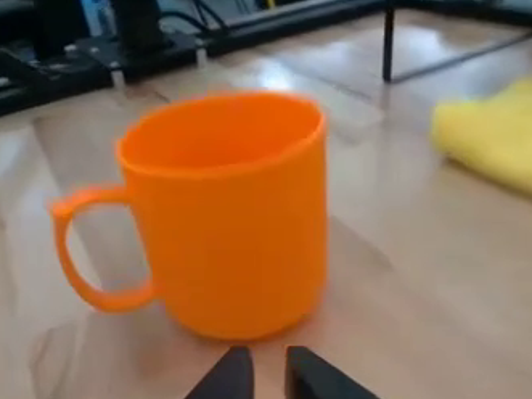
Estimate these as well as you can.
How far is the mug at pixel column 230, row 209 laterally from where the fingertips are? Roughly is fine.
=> 1 cm left
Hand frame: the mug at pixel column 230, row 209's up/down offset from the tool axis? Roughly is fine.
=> 1 cm up
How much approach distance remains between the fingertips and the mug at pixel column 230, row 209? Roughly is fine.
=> around 9 cm
